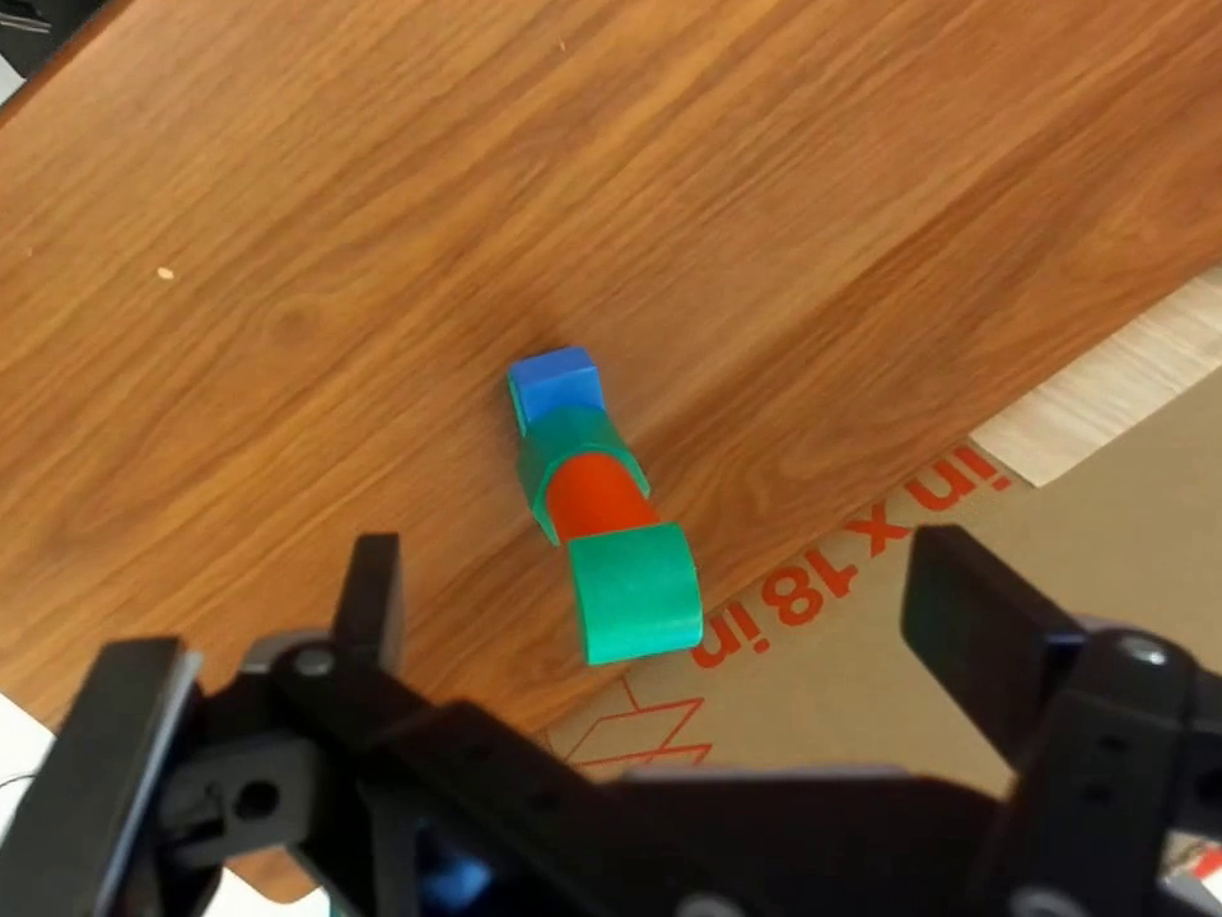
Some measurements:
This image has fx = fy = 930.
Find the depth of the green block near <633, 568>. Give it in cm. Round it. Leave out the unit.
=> 24
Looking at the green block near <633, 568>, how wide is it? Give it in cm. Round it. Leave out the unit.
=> 3
